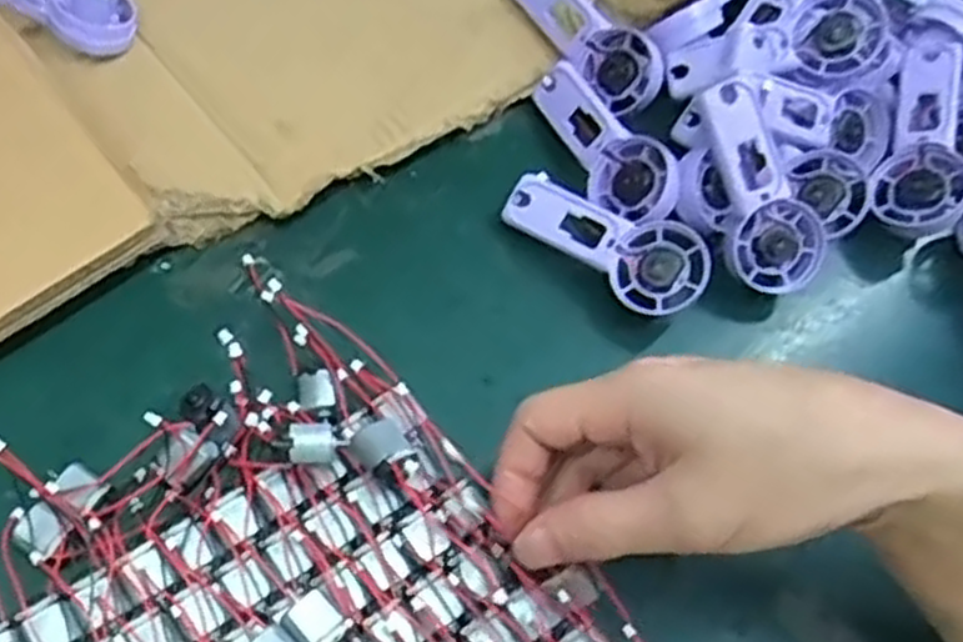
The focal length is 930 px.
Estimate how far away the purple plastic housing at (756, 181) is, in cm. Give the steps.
Edge pixels: (697, 97), (798, 290)
Actual size ≈ 9.4 cm
Apparent size = √((798 − 697)² + (290 − 97)²) = 218 px
Depth = focal length × actual size ÷ apparent size = 930 × 9.4 ÷ 218 = 40.1 cm
